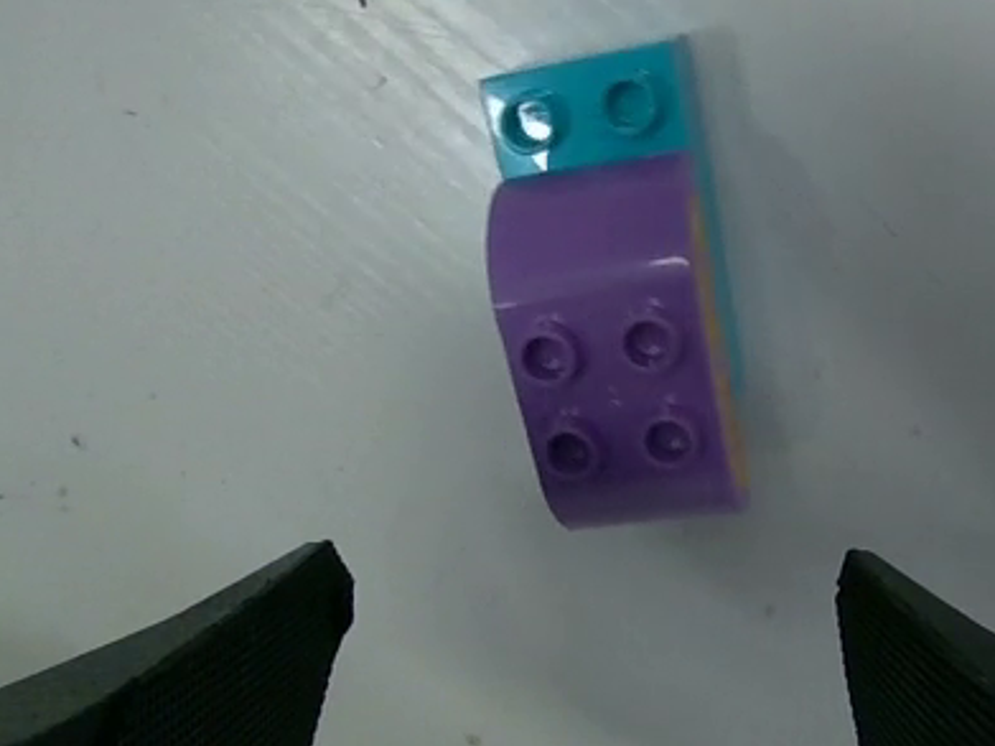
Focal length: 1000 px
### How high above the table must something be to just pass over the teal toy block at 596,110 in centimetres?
Measured up from the table, the highest point of the teal toy block at 596,110 is at 2.5cm.

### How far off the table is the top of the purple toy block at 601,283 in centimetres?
The top of the purple toy block at 601,283 is 4.2cm above the table.

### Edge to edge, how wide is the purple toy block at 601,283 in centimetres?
The estimated width of the purple toy block at 601,283 is 3.2cm.

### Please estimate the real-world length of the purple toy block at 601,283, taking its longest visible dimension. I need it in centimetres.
The longest visible dimension of the purple toy block at 601,283 is 5.6cm.

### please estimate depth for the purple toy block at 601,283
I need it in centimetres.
The purple toy block at 601,283 sits 14.6cm from the camera.

